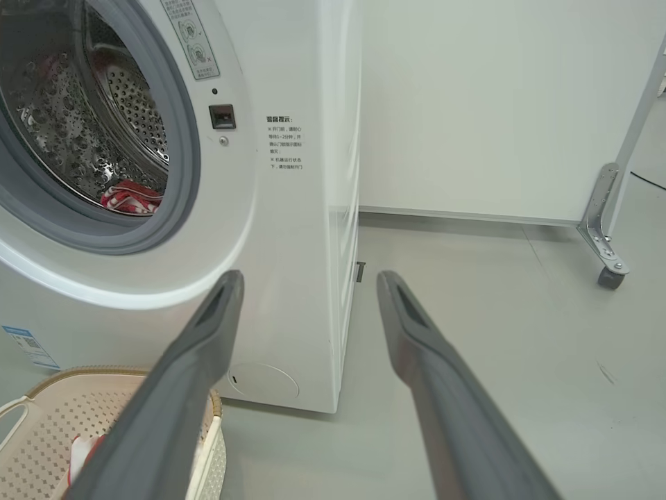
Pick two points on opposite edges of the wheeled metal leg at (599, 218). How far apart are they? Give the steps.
Actual span ~ 24.0 cm
Endpoints: (596, 179), (606, 287)
Span in pixels = sqrt((606 - 596)**2 + (287 - 179)**2) = 108 px
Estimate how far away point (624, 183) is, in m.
0.738
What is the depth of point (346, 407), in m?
0.536
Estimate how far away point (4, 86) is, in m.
0.421
